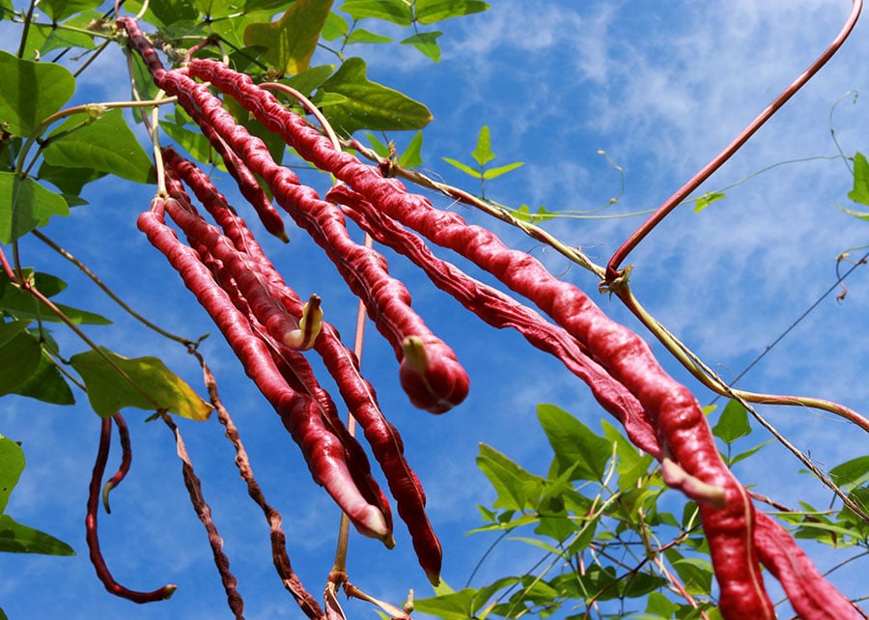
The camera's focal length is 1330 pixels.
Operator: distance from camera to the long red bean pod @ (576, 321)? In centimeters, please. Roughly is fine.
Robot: Depth: 42 cm.
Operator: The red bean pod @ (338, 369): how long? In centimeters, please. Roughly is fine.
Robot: It's about 19 cm long.
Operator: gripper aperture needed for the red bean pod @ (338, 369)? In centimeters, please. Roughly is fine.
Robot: My estimate is 1 cm.
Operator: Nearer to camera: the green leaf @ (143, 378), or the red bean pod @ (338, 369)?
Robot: The nearer one is the red bean pod.
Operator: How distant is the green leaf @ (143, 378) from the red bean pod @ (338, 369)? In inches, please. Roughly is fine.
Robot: About 7 in, straight-line.
